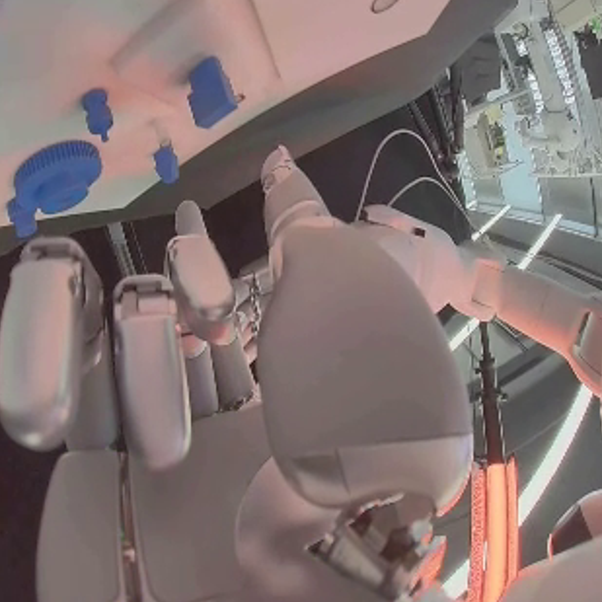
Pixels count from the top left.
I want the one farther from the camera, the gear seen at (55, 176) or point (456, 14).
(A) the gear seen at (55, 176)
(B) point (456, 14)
(B)

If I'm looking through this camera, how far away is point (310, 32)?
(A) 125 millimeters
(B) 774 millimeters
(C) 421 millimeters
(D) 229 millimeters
(A)

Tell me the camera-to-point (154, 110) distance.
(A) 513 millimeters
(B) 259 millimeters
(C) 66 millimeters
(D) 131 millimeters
(D)

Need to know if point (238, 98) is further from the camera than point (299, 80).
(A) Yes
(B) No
(B)

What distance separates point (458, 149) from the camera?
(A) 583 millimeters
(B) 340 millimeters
(A)

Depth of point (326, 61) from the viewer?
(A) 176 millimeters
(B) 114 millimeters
(A)

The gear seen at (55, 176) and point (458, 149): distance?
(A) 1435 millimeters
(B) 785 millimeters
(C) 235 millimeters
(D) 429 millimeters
(B)

